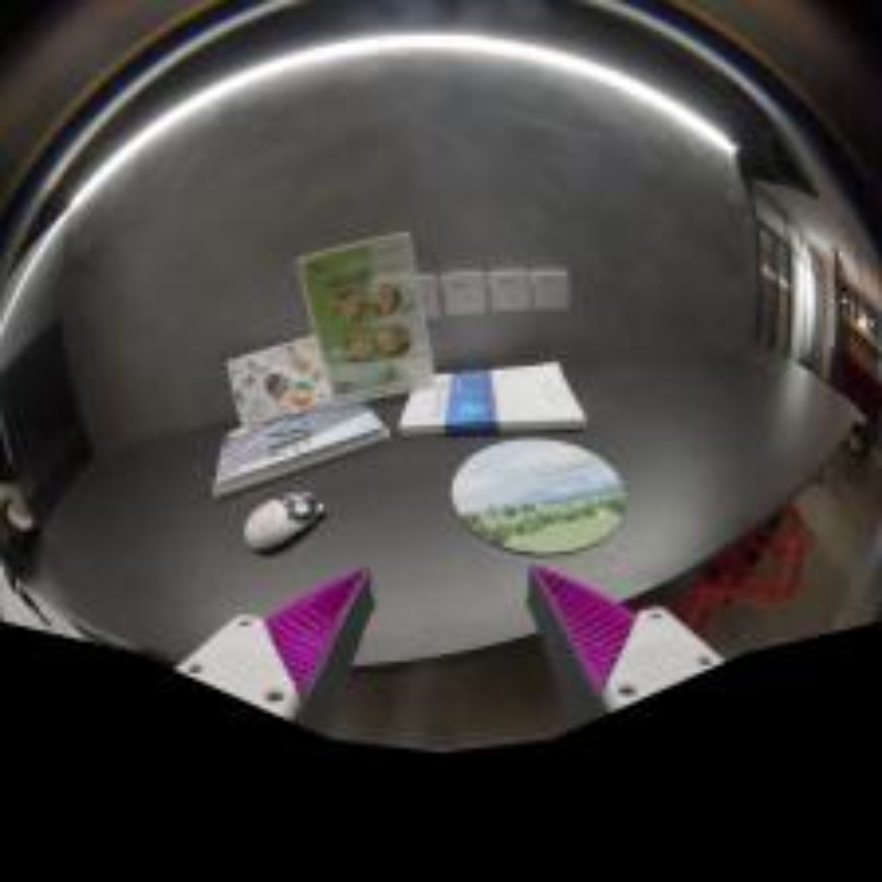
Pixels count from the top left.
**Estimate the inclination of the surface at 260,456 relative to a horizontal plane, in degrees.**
3 degrees

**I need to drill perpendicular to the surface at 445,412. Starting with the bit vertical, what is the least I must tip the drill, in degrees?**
2 degrees

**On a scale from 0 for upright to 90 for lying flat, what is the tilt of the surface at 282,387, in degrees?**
16 degrees

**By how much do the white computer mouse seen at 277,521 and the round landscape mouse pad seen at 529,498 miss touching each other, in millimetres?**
157 millimeters

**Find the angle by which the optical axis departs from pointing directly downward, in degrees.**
60 degrees

